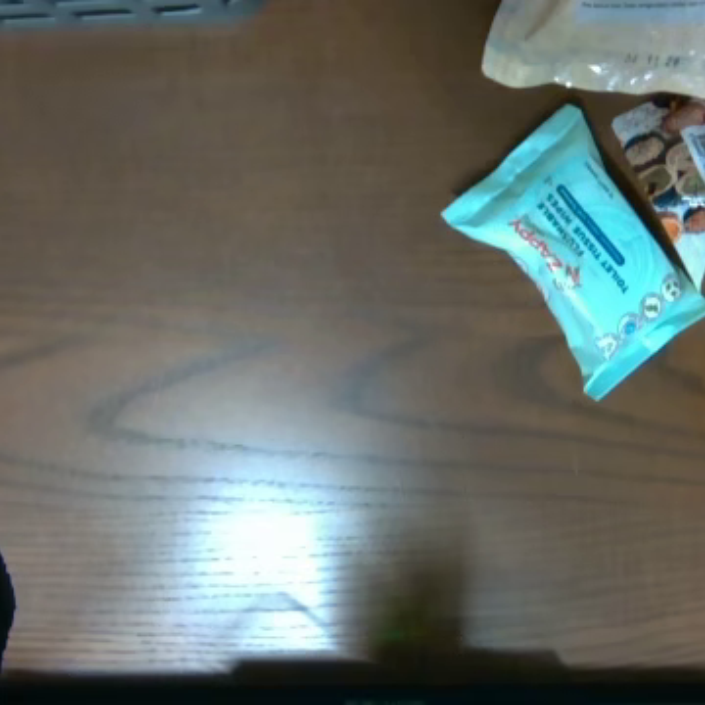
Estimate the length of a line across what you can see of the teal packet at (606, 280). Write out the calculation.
Real size ≈ 12.3 cm
Opposite edges: (507, 159), (661, 347)
Size in the image = √((661 − 507)² + (347 − 159)²) = 243 px
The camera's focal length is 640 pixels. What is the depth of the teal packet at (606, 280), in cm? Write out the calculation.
Depth = focal length × real size ÷ size in the image = 640 × 12.3 ÷ 243 = 32.4 cm
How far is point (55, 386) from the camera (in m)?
0.354
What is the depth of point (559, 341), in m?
0.349
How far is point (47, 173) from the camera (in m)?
0.339
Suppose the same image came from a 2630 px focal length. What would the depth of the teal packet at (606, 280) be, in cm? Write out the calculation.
Depth = focal length × real size ÷ size in the image = 2630 × 12.3 ÷ 243 = 133.1 cm
